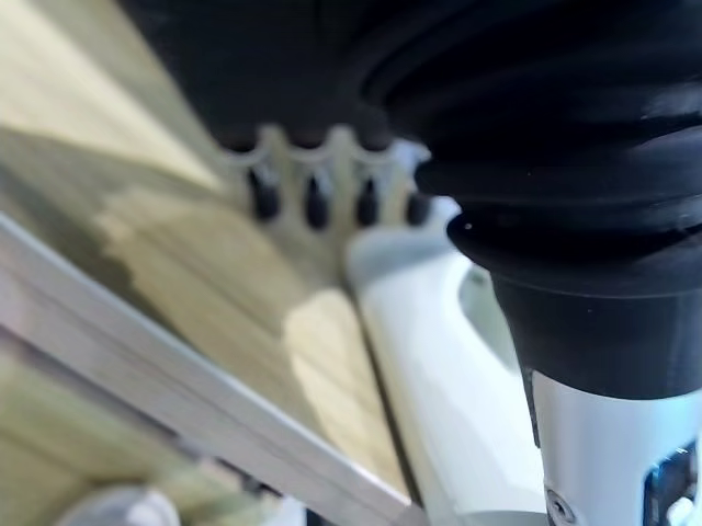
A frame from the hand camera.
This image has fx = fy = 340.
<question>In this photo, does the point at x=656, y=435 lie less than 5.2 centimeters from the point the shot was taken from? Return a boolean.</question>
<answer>false</answer>
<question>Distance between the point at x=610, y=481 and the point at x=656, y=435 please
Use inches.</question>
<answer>Estimated: 0.9 inches.</answer>
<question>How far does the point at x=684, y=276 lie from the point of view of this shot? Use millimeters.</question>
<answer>It's 63 millimeters away.</answer>
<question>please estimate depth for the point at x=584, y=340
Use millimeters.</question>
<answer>85 millimeters.</answer>
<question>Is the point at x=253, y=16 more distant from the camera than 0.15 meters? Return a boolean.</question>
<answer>false</answer>
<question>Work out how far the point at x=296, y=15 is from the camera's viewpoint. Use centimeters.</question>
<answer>It's 6.8 centimeters away.</answer>
